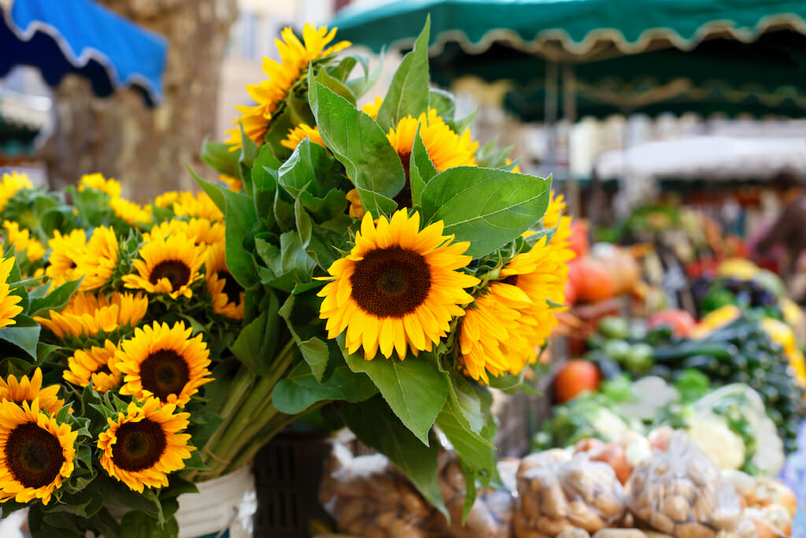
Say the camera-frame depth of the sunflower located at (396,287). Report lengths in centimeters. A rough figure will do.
90 centimeters
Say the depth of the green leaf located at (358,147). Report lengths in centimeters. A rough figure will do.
95 centimeters
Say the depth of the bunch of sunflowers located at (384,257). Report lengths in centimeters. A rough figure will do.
90 centimeters
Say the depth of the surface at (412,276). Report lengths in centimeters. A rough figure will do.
90 centimeters
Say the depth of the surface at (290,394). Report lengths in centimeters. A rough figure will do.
101 centimeters
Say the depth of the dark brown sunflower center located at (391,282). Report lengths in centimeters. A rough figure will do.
90 centimeters
